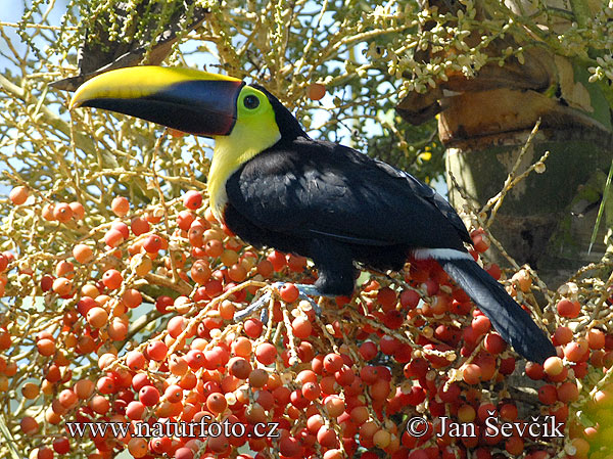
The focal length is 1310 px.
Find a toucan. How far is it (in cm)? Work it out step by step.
Pixel: (312, 189)
Opposite edges: (103, 75), (553, 349)
Apparent size = √((553 − 103)² + (349 − 75)²) = 527 px
Real size ≈ 49.0 cm
Distance = focal length × real size ÷ apparent size = 1310 × 49.0 ÷ 527 = 121.8 cm
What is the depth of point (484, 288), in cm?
109.7
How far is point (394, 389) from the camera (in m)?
1.077
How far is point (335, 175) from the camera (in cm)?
123.1
